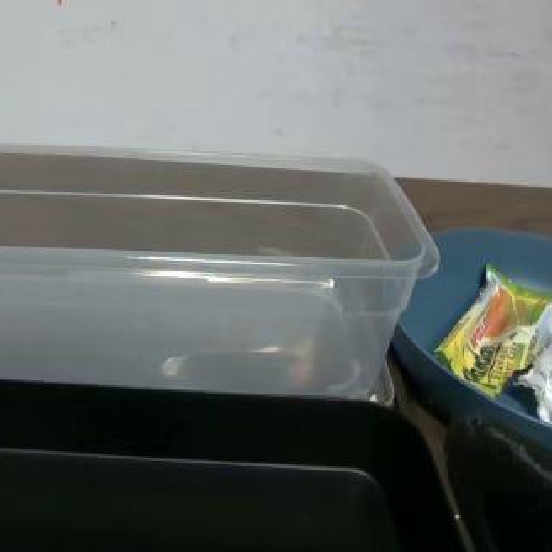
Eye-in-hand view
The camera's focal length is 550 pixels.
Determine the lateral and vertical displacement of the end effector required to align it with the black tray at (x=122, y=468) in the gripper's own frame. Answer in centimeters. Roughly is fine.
4 cm left, then 15 cm down
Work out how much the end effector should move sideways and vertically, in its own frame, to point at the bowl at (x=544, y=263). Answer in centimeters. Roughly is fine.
25 cm right, then 11 cm down
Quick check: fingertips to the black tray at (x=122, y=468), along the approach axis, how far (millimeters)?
approx. 127 mm
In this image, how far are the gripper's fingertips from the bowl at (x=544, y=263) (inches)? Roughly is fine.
approx. 15 in
